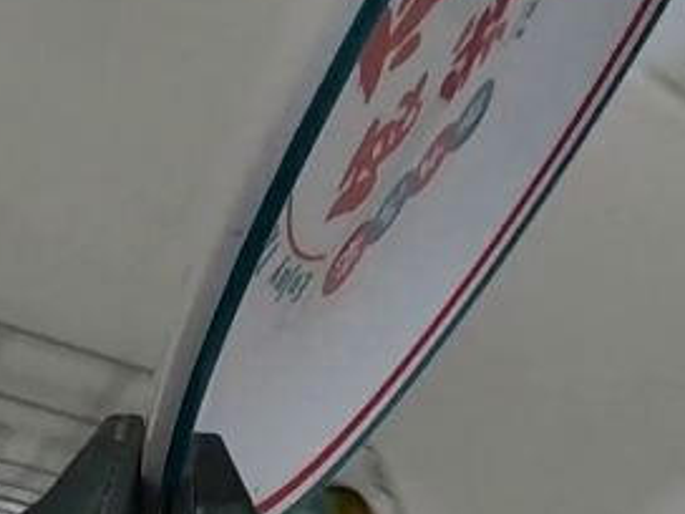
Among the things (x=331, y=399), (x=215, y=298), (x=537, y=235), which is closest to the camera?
(x=215, y=298)

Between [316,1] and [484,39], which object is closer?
[484,39]

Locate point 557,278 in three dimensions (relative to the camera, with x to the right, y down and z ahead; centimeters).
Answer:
(18.0, 2.0, 87.6)

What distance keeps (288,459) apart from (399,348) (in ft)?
0.14

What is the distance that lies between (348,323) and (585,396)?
809 mm

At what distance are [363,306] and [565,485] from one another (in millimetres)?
904

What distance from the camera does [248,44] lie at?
661mm

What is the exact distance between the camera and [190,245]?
2.416 feet

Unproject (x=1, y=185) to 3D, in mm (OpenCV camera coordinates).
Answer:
(-233, -50, 658)

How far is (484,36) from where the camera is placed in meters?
0.20

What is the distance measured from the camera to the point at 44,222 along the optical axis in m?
0.68

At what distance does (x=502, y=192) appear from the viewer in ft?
0.82

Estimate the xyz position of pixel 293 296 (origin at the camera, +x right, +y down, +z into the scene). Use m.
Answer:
(-0.010, 0.008, 0.189)

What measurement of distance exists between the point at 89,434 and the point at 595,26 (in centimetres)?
66.6

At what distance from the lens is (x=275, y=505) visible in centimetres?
21.4

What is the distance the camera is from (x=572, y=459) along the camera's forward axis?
3.419 feet

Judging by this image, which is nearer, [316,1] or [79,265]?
[316,1]

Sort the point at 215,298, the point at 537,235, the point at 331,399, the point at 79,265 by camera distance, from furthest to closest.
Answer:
the point at 537,235 > the point at 79,265 > the point at 331,399 > the point at 215,298

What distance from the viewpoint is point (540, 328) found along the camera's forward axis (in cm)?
90.8

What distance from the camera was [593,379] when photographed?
38.28 inches

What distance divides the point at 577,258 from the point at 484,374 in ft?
0.44

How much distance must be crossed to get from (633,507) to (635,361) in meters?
0.23
